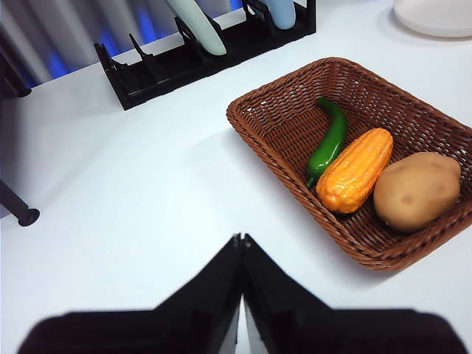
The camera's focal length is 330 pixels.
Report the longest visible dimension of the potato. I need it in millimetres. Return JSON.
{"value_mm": 87}

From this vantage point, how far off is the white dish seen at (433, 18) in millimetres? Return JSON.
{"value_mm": 630}

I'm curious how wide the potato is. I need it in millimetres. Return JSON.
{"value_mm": 62}

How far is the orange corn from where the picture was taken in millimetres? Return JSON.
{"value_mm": 334}

